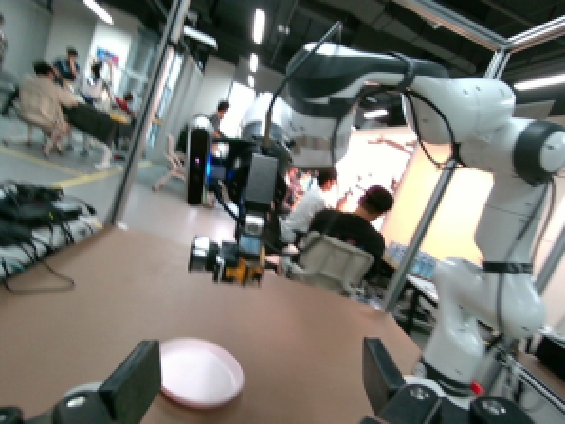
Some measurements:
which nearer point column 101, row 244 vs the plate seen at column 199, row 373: plate seen at column 199, row 373
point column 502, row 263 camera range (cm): 66.2
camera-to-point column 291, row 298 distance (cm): 130.6
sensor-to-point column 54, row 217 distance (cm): 110.2
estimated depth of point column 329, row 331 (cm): 114.0
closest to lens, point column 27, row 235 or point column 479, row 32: point column 27, row 235
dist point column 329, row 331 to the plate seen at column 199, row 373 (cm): 55.4
